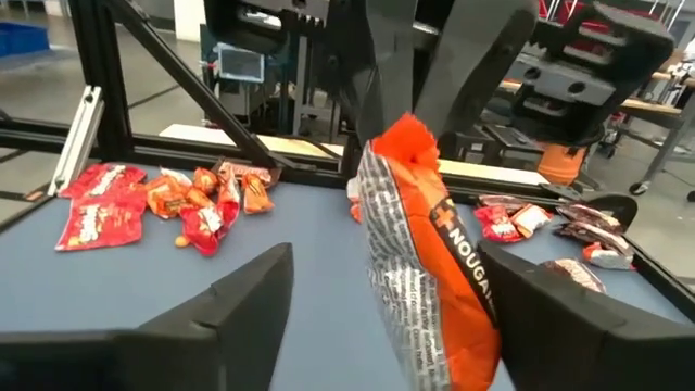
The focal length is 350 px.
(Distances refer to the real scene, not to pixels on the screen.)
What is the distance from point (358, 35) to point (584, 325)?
0.375 ft

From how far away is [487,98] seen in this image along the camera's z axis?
0.142 m

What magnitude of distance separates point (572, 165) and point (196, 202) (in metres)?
2.947

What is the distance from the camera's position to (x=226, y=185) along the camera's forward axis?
446 mm

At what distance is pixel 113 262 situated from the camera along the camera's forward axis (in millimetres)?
332

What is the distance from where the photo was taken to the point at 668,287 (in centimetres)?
40.2

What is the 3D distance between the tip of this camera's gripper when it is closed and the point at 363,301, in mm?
238

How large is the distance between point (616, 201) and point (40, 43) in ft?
14.531

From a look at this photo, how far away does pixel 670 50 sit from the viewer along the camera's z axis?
0.130 meters

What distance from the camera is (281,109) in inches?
101.73

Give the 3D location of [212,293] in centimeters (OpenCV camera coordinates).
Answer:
(-2.8, 2.0, 7.1)

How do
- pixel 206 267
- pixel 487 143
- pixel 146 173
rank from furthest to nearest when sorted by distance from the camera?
1. pixel 487 143
2. pixel 146 173
3. pixel 206 267

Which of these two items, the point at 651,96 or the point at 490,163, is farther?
the point at 651,96

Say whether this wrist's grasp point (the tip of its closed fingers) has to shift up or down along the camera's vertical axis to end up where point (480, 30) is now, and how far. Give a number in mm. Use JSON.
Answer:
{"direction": "up", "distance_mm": 75}

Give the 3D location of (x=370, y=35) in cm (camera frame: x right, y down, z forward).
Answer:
(0.7, -5.2, 11.4)

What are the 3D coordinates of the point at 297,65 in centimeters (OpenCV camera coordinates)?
(-37.6, -92.9, 247.9)

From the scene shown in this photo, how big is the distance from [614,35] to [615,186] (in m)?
3.646

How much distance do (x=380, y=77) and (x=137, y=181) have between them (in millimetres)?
432

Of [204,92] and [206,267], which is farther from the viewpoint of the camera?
[204,92]

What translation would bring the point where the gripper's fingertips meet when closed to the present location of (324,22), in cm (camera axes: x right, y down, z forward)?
(-2.2, -9.2, 3.8)

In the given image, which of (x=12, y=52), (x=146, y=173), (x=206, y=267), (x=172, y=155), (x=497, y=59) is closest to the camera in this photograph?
(x=497, y=59)

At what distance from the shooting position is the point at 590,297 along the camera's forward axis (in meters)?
0.071

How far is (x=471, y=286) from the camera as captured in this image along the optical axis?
7.9cm

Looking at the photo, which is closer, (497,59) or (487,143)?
(497,59)

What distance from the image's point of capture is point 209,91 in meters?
0.484

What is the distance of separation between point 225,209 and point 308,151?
24.6 centimetres

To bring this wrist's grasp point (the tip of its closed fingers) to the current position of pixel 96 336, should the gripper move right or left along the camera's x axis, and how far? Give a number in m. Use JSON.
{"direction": "left", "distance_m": 0.036}
